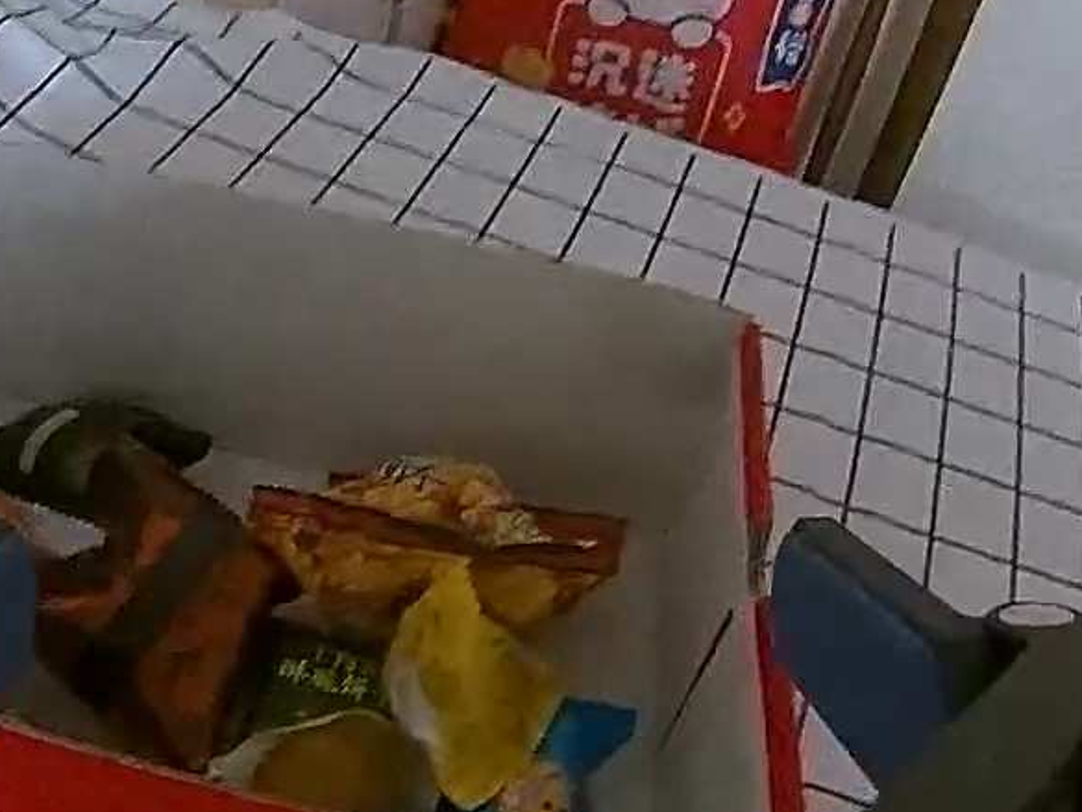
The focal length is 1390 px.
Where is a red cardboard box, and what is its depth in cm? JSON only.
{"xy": [322, 341], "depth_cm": 47.3}
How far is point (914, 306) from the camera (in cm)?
65.6
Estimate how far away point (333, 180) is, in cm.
66.4
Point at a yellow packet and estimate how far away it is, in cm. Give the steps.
Position in the image: (476, 700)
Edges: (411, 733), (517, 643)
Apparent span = sqrt((517 - 411)^2 + (733 - 643)^2) = 139 px
Real span: about 3.8 cm
Depth = focal length * real span / apparent span = 1390 * 3.8 / 139 = 38.0 cm
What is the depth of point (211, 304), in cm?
47.2
